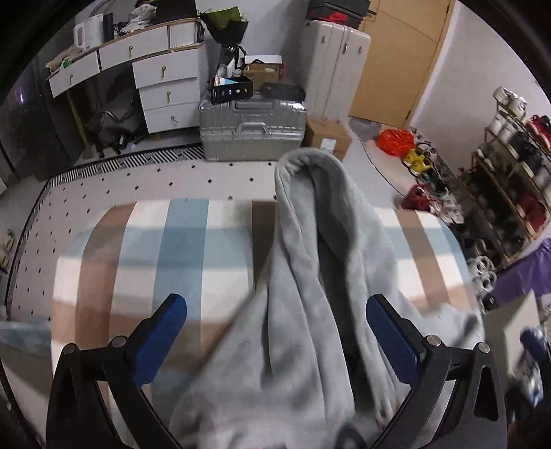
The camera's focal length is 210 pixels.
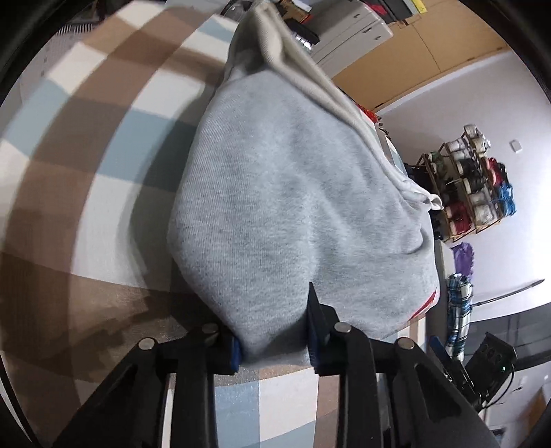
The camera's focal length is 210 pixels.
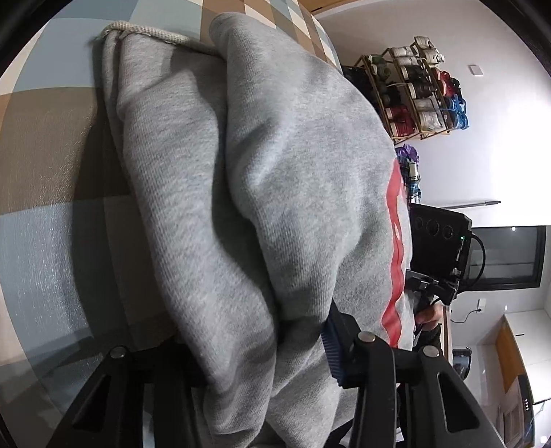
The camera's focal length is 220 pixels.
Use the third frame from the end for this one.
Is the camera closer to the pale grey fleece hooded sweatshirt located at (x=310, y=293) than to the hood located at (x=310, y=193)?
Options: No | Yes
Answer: Yes
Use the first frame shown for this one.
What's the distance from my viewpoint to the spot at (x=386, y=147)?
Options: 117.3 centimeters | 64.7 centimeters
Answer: 117.3 centimeters
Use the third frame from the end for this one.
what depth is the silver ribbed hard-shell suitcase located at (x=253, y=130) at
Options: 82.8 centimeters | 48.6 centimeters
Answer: 82.8 centimeters
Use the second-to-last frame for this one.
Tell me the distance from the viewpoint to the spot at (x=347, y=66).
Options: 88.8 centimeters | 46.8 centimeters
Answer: 88.8 centimeters
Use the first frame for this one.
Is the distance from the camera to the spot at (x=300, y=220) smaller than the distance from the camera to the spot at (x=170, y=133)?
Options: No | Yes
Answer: Yes
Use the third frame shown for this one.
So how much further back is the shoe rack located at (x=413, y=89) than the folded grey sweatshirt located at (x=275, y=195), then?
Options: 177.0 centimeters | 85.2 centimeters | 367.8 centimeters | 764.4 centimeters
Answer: 85.2 centimeters
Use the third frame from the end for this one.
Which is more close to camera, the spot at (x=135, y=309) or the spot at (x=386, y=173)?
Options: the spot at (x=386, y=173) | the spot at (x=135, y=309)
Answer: the spot at (x=135, y=309)
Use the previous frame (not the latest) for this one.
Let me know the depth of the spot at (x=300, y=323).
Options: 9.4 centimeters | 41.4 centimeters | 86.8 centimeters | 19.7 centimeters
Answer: 9.4 centimeters
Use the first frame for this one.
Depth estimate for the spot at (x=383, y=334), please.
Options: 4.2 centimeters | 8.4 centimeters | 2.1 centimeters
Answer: 8.4 centimeters
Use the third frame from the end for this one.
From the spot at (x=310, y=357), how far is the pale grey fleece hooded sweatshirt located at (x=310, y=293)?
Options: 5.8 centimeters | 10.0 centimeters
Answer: 5.8 centimeters
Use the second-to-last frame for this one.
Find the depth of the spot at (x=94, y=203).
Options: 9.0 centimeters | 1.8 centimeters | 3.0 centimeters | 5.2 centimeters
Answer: 9.0 centimeters
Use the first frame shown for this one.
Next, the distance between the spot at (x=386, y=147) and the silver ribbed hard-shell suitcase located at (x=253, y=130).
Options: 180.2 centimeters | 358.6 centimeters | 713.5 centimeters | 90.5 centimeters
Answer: 90.5 centimeters
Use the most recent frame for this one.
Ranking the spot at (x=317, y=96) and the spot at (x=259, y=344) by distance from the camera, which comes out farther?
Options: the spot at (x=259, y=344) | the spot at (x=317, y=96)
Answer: the spot at (x=317, y=96)
